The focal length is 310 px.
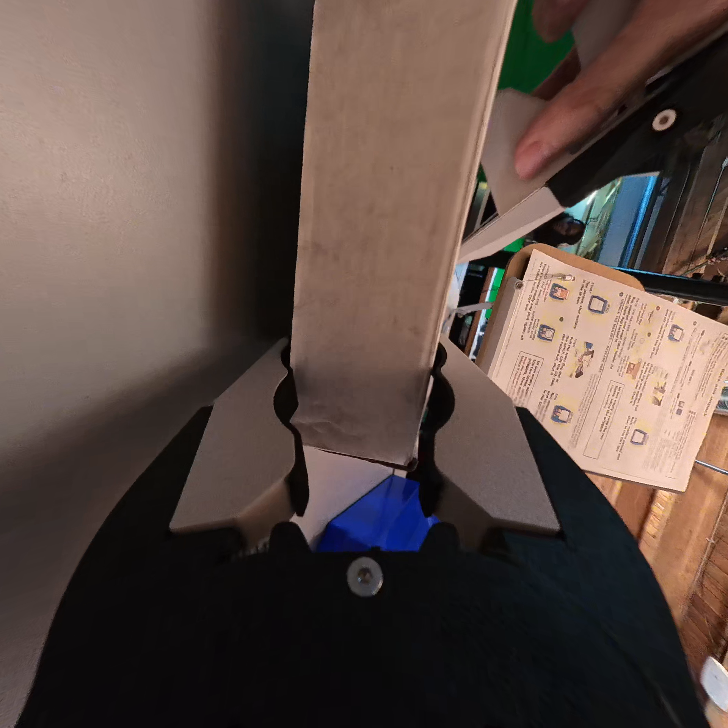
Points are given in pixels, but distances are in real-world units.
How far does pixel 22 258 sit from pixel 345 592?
0.092 m

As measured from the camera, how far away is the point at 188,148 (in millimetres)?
88

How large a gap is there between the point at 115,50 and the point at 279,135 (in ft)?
0.181

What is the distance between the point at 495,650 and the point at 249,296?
0.124 metres

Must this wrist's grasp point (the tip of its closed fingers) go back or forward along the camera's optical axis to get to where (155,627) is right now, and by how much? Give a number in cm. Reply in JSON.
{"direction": "back", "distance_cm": 10.9}

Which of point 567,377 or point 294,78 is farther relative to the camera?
point 567,377

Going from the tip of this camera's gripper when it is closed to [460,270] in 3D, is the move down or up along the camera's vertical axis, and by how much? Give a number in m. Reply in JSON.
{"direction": "up", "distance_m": 0.171}

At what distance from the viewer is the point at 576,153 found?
13.0 cm

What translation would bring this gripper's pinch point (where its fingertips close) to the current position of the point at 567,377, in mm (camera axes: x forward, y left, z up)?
(317, -314, -36)

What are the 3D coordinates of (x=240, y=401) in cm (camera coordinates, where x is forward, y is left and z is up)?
(9.1, 3.7, -1.1)

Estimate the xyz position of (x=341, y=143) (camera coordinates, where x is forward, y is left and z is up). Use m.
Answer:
(0.088, 0.007, 0.064)

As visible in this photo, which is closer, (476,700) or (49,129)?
(476,700)

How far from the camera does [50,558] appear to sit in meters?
0.085

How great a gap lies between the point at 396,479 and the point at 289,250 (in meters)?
0.454

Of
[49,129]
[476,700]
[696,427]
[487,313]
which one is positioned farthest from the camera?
[487,313]

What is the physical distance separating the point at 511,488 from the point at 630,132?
0.445 ft

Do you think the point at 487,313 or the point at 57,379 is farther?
the point at 487,313

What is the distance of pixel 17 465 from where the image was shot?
0.073 m

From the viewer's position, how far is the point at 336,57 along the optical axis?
0.083 metres

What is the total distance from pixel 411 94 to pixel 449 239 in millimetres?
39

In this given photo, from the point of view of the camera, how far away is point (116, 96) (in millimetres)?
71

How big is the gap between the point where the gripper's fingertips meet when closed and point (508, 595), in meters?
0.119

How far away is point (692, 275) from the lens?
14.687 feet

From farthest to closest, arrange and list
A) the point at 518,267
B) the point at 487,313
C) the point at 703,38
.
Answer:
the point at 487,313 → the point at 518,267 → the point at 703,38

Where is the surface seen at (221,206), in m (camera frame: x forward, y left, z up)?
(0.102, 0.048, 0.053)

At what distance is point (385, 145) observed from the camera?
8.7 cm

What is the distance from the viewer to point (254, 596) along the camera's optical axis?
0.047 metres
